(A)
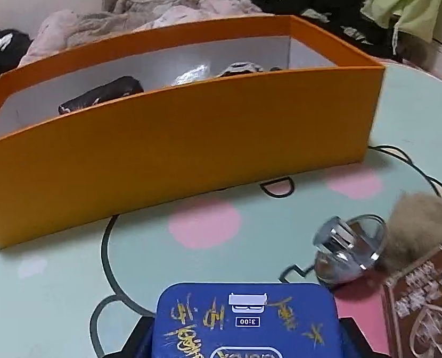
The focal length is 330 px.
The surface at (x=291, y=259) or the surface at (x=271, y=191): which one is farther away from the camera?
the surface at (x=271, y=191)
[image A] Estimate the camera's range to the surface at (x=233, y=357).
approx. 89 mm
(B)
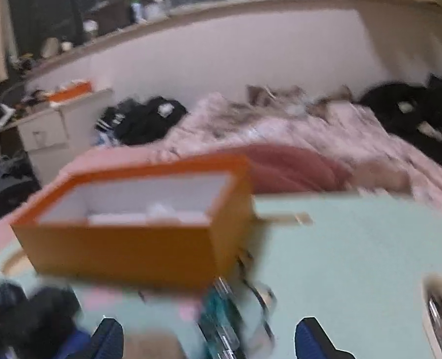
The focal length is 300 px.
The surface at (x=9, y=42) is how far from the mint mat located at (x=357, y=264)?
approx. 2432 mm
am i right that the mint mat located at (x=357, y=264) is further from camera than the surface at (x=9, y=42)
no
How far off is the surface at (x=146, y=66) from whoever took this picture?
approx. 1452 mm
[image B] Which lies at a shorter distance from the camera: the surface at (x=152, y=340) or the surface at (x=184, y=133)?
the surface at (x=152, y=340)
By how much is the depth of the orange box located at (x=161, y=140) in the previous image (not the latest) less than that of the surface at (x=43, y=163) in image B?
1257 mm
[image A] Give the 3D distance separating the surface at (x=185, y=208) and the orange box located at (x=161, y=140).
approx. 41 mm
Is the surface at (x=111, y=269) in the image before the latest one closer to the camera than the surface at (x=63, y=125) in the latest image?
yes
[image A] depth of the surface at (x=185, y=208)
approx. 173 mm
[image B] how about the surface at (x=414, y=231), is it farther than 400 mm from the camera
no
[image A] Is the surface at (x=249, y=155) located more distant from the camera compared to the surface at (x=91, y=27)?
no
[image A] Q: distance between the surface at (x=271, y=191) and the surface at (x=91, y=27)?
approx. 986 mm
